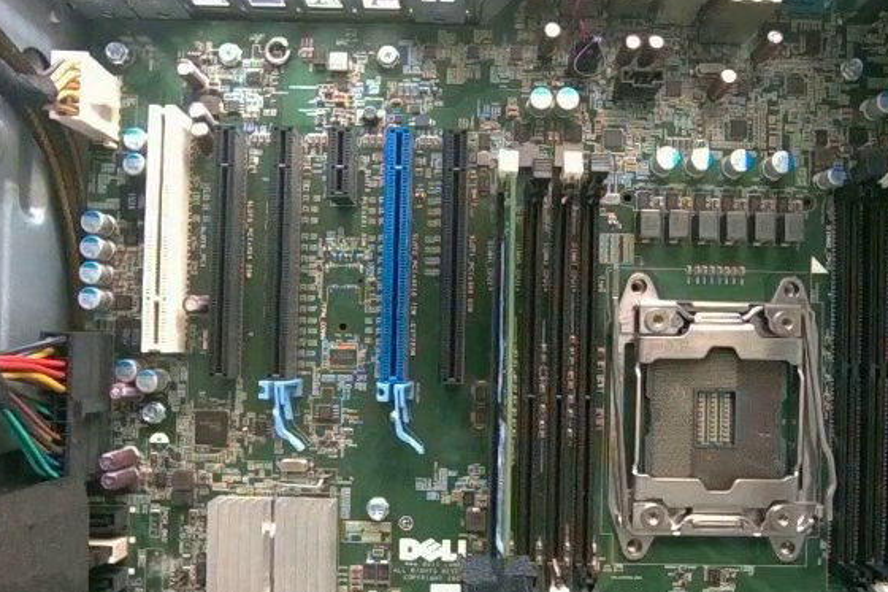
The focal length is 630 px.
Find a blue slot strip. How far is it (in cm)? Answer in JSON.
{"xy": [394, 388], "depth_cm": 21.6}
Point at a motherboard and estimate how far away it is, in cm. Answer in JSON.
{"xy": [573, 276], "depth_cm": 22.6}
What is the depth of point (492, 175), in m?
0.229
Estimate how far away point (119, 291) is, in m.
0.227
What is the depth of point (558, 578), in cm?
21.7
